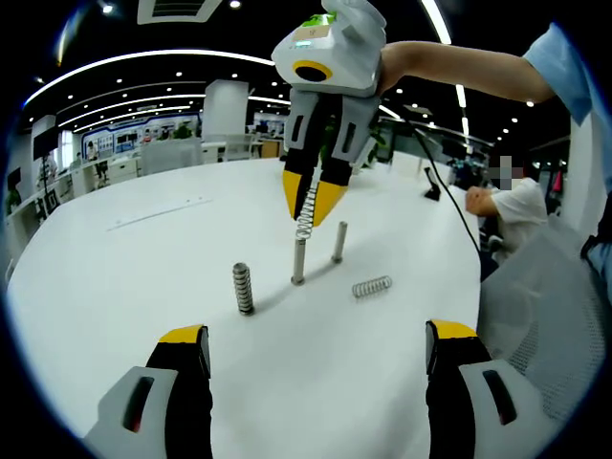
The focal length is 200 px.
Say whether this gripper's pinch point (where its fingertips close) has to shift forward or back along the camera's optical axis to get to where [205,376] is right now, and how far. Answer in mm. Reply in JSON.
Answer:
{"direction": "back", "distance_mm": 54}

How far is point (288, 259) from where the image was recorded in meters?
0.287

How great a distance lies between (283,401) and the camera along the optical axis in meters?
0.114

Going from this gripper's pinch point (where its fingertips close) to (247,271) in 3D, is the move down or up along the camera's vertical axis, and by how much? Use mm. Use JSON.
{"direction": "up", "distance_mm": 25}

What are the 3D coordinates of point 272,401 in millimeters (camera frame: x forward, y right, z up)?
(112, -32, -128)

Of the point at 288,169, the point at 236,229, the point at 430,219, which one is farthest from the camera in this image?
the point at 430,219

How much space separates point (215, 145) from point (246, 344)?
112.55 inches

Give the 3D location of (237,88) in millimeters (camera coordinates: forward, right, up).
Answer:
(4058, -2005, 3773)

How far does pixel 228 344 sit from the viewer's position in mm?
153

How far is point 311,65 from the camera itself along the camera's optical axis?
0.102 meters

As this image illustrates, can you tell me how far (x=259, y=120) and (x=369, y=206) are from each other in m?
6.033

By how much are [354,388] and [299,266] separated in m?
0.145

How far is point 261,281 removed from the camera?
9.37 inches

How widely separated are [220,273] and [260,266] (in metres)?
0.056

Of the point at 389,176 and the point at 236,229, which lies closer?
the point at 236,229

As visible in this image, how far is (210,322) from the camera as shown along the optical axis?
0.170 metres

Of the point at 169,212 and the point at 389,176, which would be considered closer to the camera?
the point at 169,212

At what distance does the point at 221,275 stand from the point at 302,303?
110mm

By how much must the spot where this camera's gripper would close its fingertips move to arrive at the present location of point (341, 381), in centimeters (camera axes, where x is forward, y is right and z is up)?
(1.9, 1.9, -6.5)

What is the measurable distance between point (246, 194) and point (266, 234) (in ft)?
0.786

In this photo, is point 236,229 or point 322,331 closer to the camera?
point 322,331

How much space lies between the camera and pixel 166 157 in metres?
1.007

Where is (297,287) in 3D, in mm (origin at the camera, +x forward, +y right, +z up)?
(237, -20, -66)

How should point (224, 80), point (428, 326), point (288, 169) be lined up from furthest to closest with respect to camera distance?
point (224, 80)
point (288, 169)
point (428, 326)

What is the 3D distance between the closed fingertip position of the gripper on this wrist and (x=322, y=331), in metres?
0.078

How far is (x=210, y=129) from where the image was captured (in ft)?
13.753

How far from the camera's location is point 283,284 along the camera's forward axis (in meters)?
0.240
